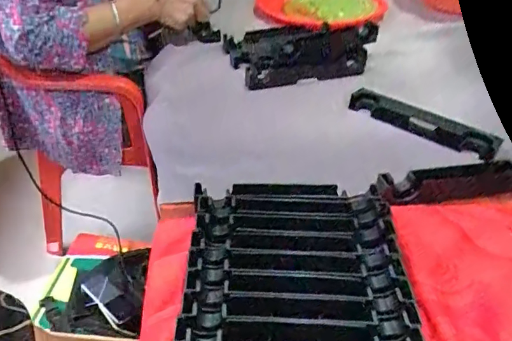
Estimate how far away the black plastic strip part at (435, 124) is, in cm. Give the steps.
Opposite edges: (351, 97), (497, 150)
True size ~ 20.9 cm
Size in pixels = sqrt((497 - 351)**2 + (150 - 97)**2) = 155 px
Focal length ~ 470 px
Distance = focal length * true size / size in pixels = 470 * 20.9 / 155 = 63.4 cm
